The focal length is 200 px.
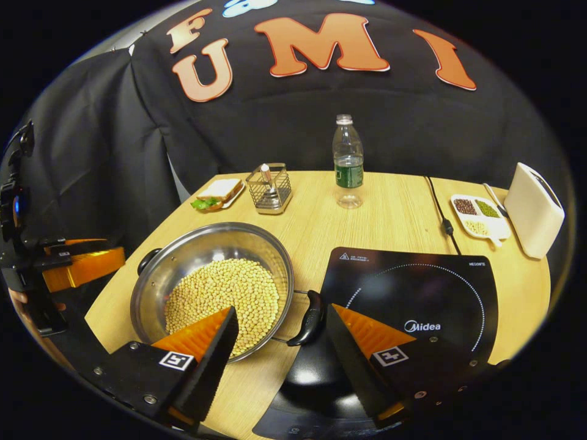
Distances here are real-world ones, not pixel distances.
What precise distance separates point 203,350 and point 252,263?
27.0 centimetres

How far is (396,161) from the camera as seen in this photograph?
559mm

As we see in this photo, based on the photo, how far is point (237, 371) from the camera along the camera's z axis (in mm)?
187

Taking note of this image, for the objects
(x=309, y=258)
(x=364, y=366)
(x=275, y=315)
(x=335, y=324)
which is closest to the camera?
(x=364, y=366)

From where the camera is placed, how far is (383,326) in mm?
96

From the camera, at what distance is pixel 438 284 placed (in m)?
0.221

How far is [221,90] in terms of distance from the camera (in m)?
0.535

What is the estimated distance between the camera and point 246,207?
534 mm

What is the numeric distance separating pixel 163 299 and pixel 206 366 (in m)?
0.313

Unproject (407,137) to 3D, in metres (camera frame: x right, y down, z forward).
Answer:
(0.347, -0.288, 0.492)

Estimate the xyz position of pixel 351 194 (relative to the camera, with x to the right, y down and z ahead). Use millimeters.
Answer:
(126, -66, 425)

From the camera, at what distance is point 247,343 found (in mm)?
208

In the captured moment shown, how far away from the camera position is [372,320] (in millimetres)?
105

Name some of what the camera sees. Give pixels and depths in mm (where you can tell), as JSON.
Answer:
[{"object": "wire holder", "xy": [269, 189]}, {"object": "black induction cooktop", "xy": [424, 287], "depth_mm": 224}, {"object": "white toaster", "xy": [534, 208]}, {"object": "steel pot", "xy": [203, 236], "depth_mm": 353}, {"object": "plate", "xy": [236, 195], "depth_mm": 588}, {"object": "water bottle", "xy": [348, 162]}]

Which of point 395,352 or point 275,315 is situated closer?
point 395,352

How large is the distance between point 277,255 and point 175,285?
0.215m

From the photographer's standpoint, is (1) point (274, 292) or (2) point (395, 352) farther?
(1) point (274, 292)

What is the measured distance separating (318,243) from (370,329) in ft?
0.936
